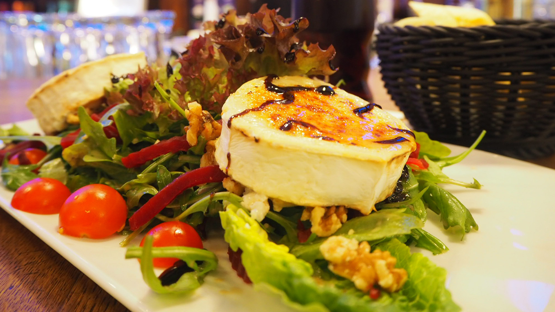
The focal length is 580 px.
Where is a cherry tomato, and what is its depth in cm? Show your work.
Pixel: (93, 212)
Endpoints: (59, 220), (126, 205)
Size in the image = sqrt((126 - 59)^2 + (220 - 205)^2) = 69 px
Real size: about 2.8 cm
Distance = focal length * real size / size in the image = 580 * 2.8 / 69 = 23.5 cm
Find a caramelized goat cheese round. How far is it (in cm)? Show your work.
Pixel: (312, 144)
Endpoints: (223, 124), (403, 163)
Size in the image = sqrt((403 - 223)^2 + (163 - 124)^2) = 184 px
Real size: about 6.7 cm
Distance = focal length * real size / size in the image = 580 * 6.7 / 184 = 21.1 cm
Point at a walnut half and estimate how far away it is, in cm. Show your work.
Pixel: (363, 263)
Endpoints: (321, 246), (404, 282)
Size in the image = sqrt((404 - 321)^2 + (282 - 246)^2) = 90 px
Real size: about 2.9 cm
Distance = focal length * real size / size in the image = 580 * 2.9 / 90 = 18.7 cm
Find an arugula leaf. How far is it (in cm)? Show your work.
Pixel: (365, 230)
Endpoints: (291, 252), (416, 217)
Size in the image = sqrt((416 - 291)^2 + (252 - 217)^2) = 130 px
Real size: about 4.7 cm
Distance = focal length * real size / size in the image = 580 * 4.7 / 130 = 21.0 cm
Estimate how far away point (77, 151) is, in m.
0.292
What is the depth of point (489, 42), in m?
0.309
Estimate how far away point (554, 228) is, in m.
0.234
